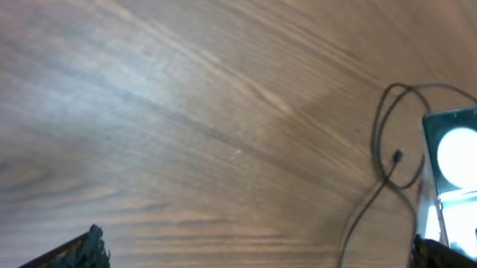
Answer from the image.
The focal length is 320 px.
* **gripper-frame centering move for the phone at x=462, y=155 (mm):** 183 to the right / 70 down
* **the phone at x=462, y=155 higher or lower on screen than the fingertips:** higher
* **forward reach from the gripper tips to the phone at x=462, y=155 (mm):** 184
